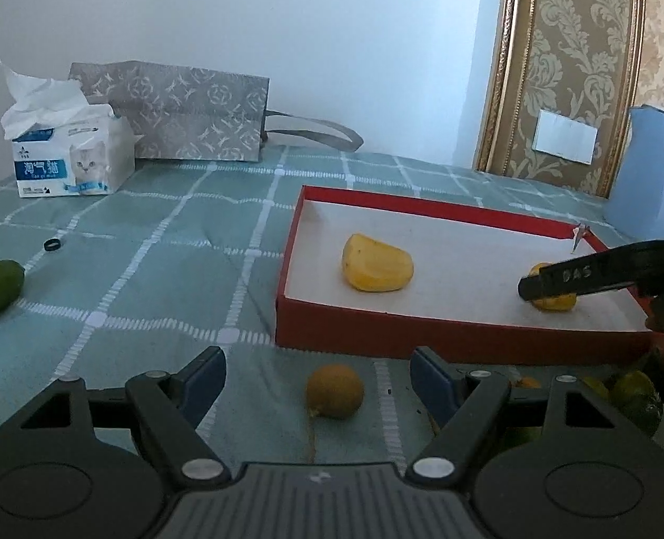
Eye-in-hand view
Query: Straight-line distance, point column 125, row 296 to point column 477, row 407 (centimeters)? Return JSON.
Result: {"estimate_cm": 23.5}
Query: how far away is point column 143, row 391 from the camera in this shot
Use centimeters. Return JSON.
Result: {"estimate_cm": 8.5}
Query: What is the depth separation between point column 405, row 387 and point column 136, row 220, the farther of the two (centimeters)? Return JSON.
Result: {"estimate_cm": 12.7}
